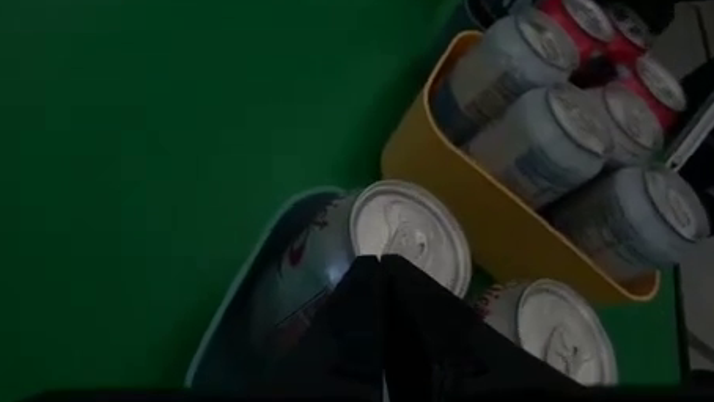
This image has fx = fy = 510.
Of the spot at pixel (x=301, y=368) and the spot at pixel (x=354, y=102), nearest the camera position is the spot at pixel (x=301, y=368).
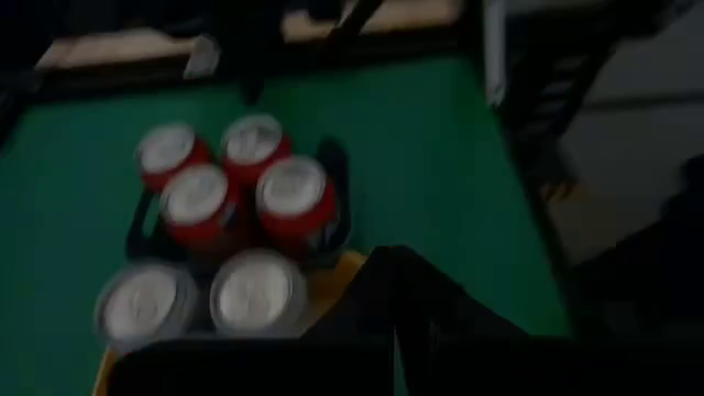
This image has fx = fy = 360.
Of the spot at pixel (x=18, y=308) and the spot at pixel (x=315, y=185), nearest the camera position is the spot at pixel (x=315, y=185).
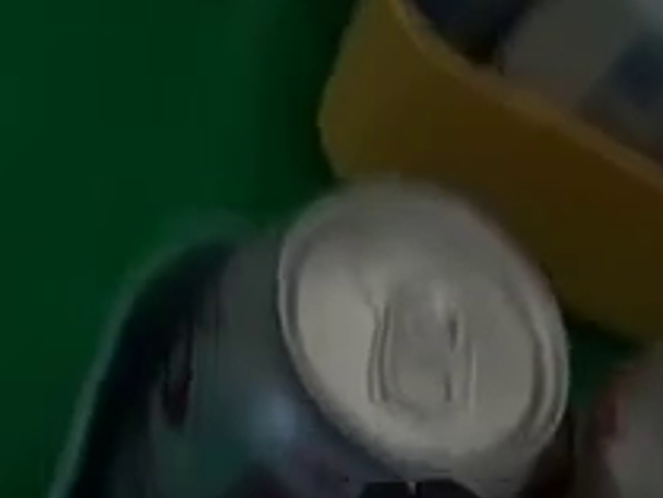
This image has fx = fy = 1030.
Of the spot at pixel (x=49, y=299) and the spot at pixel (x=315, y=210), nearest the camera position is the spot at pixel (x=315, y=210).
